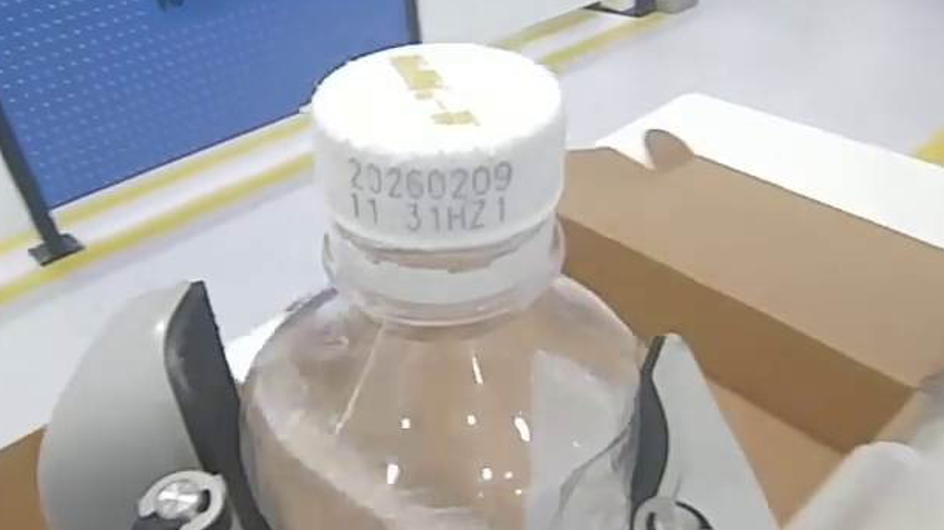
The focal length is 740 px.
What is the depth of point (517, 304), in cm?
10.2
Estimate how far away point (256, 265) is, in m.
2.07
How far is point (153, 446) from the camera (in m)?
0.10
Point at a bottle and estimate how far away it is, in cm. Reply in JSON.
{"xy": [434, 503], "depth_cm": 10.1}
